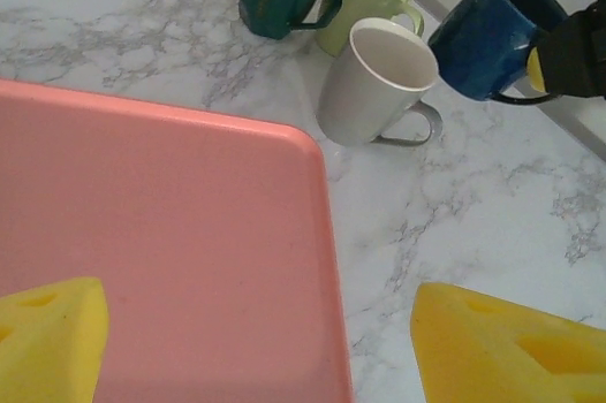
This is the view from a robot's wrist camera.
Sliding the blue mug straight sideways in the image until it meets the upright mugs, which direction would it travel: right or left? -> Left
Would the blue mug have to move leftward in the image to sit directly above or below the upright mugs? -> Yes
